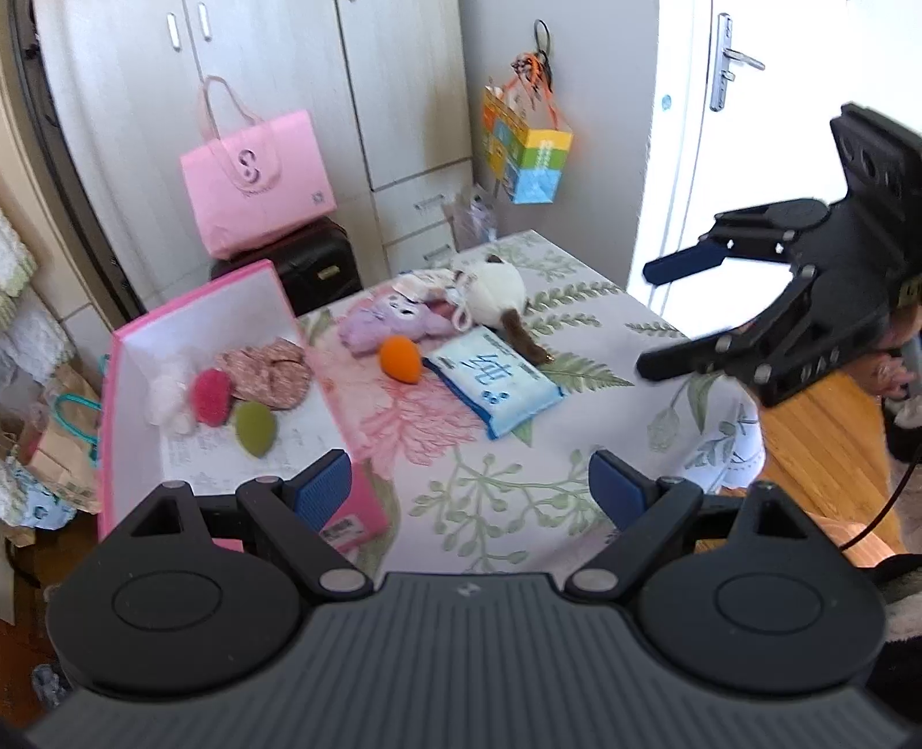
Going sideways from the right border of the picture to the blue tissue pack located at (x=496, y=384), would the path cross the green sponge located at (x=255, y=428)'s horizontal position?
Answer:
no
If you cropped inward from the left edge of this photo, which would be cut off first, the green sponge located at (x=255, y=428) or the blue tissue pack located at (x=496, y=384)?
Answer:
the green sponge
With image rows numbered from the top starting at zero, is the row number of the orange sponge located at (x=399, y=358) smaller than that of the floral worktop located at (x=519, y=490)?
Answer:
yes
If this photo were printed on clear film and viewed from the back, would the floral worktop located at (x=519, y=490) be on the left or right of the red puff located at (x=212, y=396)?
Answer:
left
